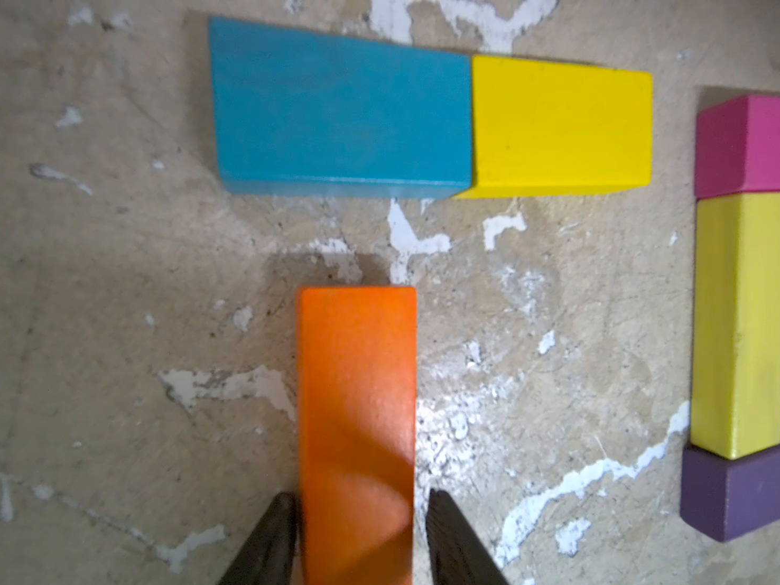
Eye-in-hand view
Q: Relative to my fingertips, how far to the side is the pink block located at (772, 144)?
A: 137 millimetres right
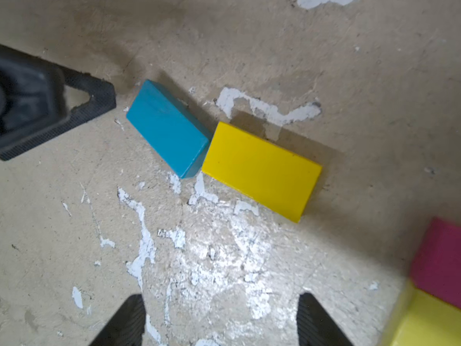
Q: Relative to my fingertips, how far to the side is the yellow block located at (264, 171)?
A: 24 millimetres right
